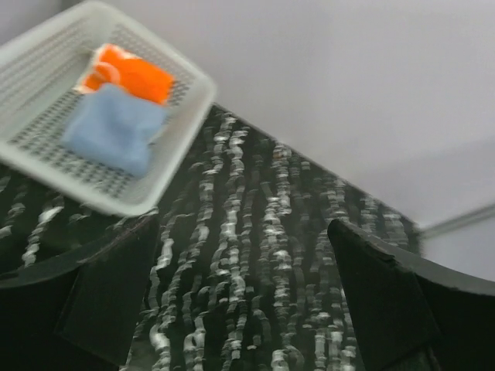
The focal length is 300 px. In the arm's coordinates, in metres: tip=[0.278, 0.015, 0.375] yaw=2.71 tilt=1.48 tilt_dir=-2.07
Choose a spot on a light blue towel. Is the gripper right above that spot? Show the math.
Light blue towel: pixel (112, 127)
Spot straight below the gripper: (94, 327)
Gap right in the image: about -0.063 m, after correcting for the viewing angle (in raw pixels, the point is right of the landing spot)
Gap up in the image: about 0.279 m
Image right, in the arm's axes = (cos(yaw), sin(yaw)) = (cos(2.71), sin(2.71)) = (-0.908, 0.418)
Image up, in the arm's axes = (-sin(yaw), cos(yaw)) = (-0.418, -0.908)
Move = gap right * image right + gap up * image up = -0.063 * (-0.908, 0.418) + 0.279 * (-0.418, -0.908) = (-0.059, -0.280) m
New position = tip + move = (0.278, 0.015) + (-0.059, -0.280) = (0.219, -0.265) m
Length of the move = sqrt((-0.059)^2 + (-0.280)^2) = 0.286 m
Lined up (within 0.02 m)? 0.286 >= 0.02, so no
